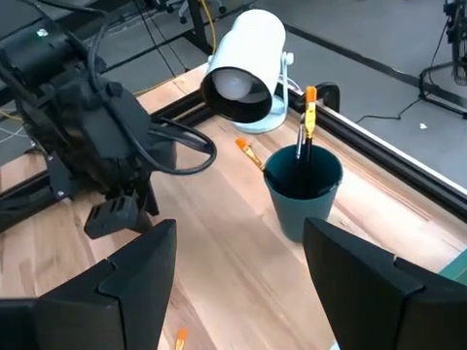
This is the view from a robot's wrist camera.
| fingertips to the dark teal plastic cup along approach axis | 0.192 meters |
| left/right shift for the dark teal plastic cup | right: 0.074 meters |
